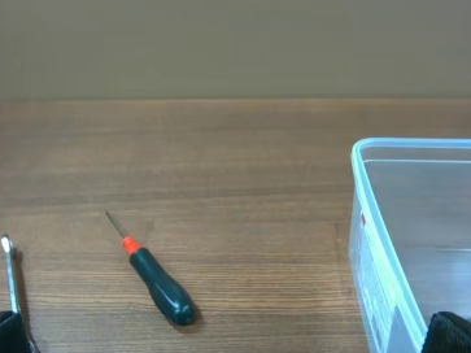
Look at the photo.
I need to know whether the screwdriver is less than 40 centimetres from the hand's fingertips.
Yes.
